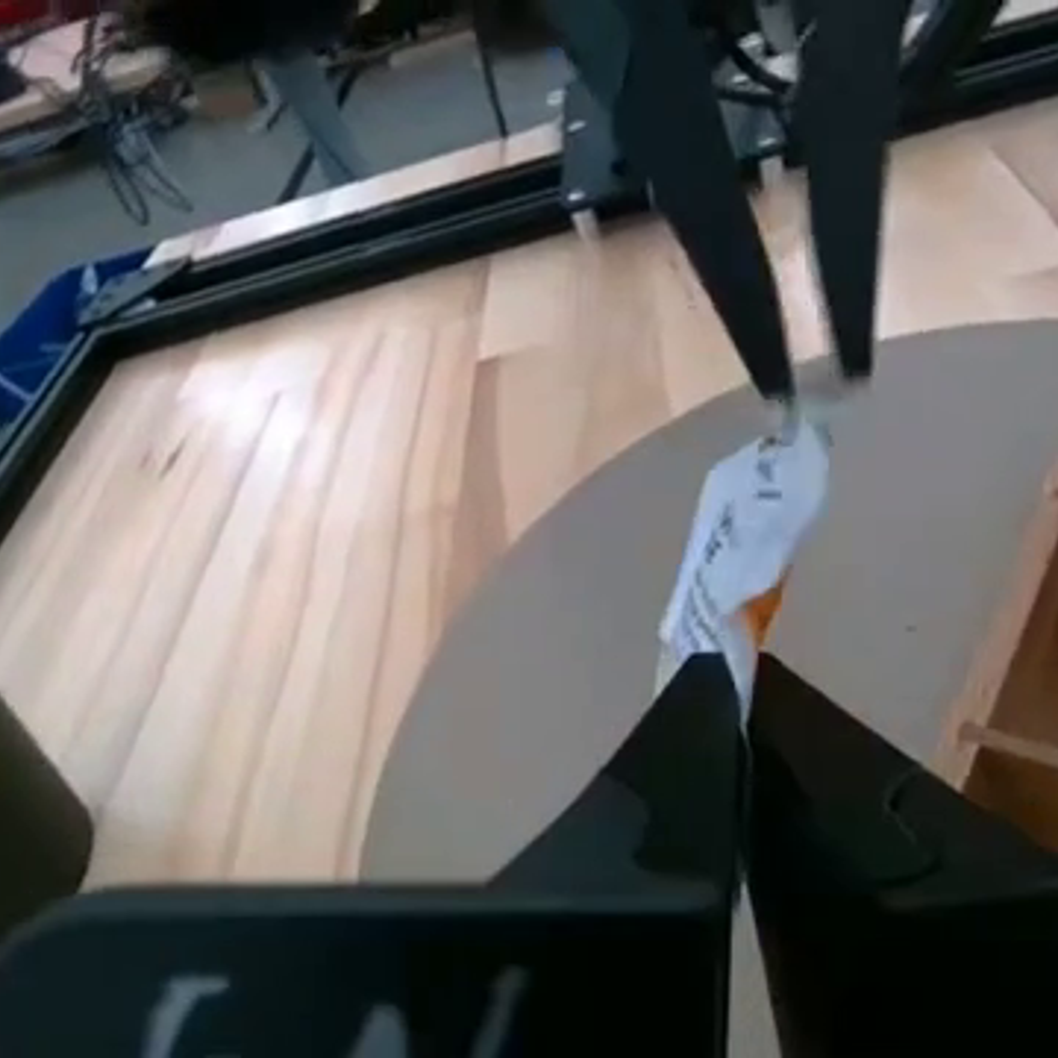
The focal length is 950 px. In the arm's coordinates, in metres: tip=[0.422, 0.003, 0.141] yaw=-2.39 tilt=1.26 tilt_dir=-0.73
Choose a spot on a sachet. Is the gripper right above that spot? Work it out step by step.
Sachet: pixel (736, 559)
Spot straight below the gripper: below the picture
Gap right in the picture ≈ 0.003 m
Gap up in the picture ≈ 0.011 m
Picture right, in the arm's axes = (cos(yaw), sin(yaw)) = (cos(-2.39), sin(-2.39)) = (-0.731, -0.683)
Picture up, in the arm's axes = (-sin(yaw), cos(yaw)) = (0.683, -0.731)
Move = gap right · picture right + gap up · picture up = 0.003 · (-0.731, -0.683) + 0.011 · (0.683, -0.731) = (0.005, -0.010) m
Target = tip + move = (0.422, 0.003) + (0.005, -0.010) = (0.427, -0.007) m
Length of the move = √(0.005² + (-0.010)²) = 0.011 m
Lined up (within 0.02 m)? 0.011 < 0.02, so yes
